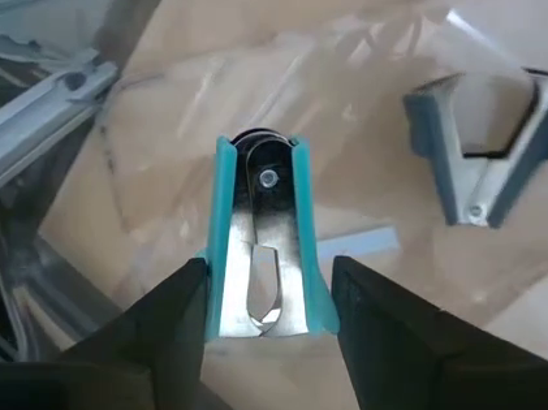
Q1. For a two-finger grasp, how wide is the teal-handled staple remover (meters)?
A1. about 0.025 meters

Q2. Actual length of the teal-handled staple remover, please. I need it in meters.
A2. about 0.049 meters

